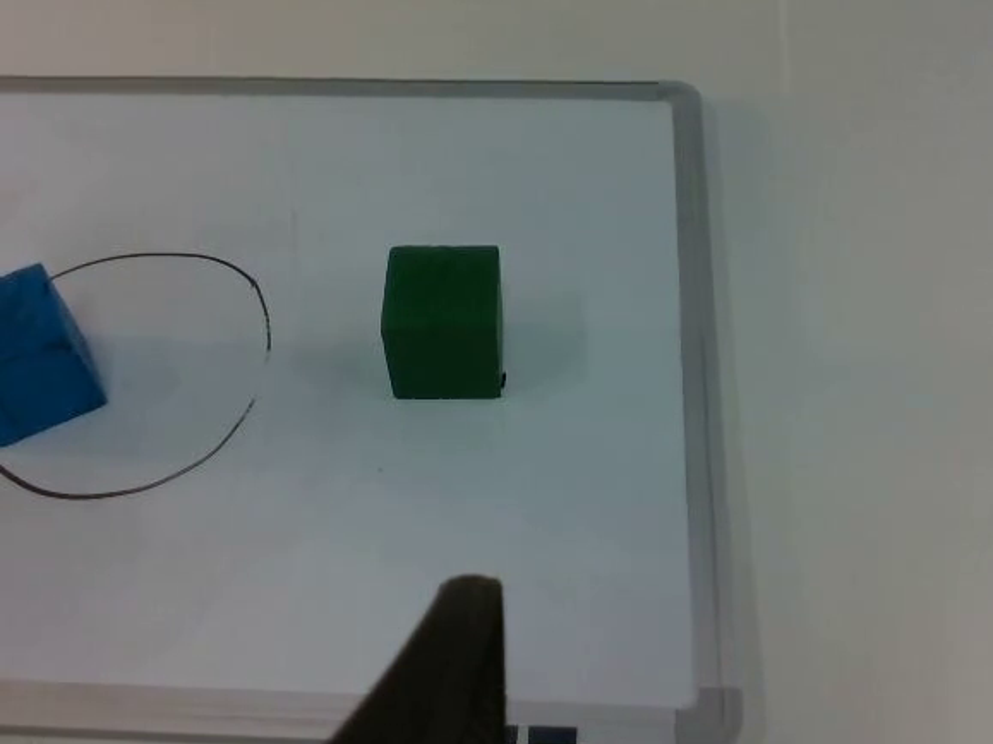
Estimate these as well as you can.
<question>For a two-finger grasp, how wide is the green cube located at (x=443, y=319)?
[A] 0.178 meters
[B] 0.049 meters
[C] 0.094 meters</question>
<answer>B</answer>
